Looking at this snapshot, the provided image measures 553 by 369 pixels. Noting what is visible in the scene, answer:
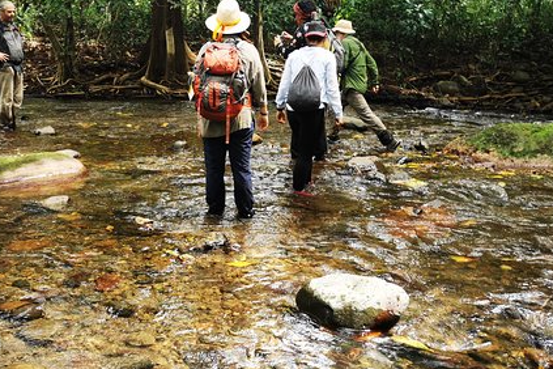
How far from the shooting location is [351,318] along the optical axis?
3981mm

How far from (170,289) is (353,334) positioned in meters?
1.35

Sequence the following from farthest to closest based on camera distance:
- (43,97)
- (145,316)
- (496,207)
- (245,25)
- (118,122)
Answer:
(43,97) > (118,122) > (496,207) > (245,25) > (145,316)

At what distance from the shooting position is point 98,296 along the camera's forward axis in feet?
14.1

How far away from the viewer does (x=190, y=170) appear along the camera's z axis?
28.1 feet

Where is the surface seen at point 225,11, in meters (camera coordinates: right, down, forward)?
(-0.48, -1.63, 5.76)

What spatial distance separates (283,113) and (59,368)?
472 cm

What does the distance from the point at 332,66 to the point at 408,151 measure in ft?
12.4

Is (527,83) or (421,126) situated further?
(527,83)

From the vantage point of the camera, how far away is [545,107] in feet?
50.5

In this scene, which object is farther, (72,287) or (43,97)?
(43,97)

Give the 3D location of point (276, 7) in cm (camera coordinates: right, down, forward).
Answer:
(-1, -433, 1511)

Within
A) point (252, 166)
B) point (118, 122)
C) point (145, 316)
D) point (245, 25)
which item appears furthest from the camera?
point (118, 122)

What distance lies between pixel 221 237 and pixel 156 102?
11304 mm

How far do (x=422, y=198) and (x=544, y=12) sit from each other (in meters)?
14.7

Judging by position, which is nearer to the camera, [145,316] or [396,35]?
[145,316]

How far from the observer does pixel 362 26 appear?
17918 millimetres

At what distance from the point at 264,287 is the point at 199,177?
382 cm

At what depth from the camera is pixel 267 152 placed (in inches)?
396

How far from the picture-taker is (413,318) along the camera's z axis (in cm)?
413

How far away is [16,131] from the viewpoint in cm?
1118

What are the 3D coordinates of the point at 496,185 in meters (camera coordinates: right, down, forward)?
(2.72, 0.00, 7.99)

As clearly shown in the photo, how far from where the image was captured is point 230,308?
420 cm
